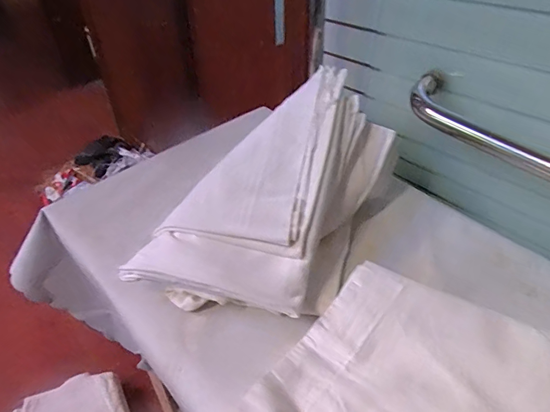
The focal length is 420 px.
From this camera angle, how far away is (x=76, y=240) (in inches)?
19.70

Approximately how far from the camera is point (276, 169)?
0.435 m

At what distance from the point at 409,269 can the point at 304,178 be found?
0.149m

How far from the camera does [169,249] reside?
0.392m

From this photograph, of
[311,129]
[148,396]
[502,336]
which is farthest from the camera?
[148,396]

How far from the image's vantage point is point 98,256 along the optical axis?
0.520 m

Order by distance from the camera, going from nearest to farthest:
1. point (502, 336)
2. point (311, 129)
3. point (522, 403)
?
point (522, 403), point (502, 336), point (311, 129)

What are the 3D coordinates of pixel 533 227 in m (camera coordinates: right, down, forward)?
(0.340, 0.028, 0.551)

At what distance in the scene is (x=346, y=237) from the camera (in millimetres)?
472

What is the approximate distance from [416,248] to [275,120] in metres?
0.215

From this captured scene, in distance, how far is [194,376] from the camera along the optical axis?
371mm

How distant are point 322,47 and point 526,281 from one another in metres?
0.411

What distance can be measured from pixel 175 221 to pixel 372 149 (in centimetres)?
23.9

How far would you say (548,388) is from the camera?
33.9cm

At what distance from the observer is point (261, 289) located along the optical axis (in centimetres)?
37.8

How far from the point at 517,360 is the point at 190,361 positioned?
28.4cm

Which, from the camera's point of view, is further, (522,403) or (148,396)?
(148,396)

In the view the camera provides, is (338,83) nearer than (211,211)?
No

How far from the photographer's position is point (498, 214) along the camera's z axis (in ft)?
1.879

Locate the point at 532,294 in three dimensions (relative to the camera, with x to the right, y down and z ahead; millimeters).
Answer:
(262, 90, 426)

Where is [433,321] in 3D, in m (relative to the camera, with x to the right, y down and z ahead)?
(0.143, 0.104, 0.376)

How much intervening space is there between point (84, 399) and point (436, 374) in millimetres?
827
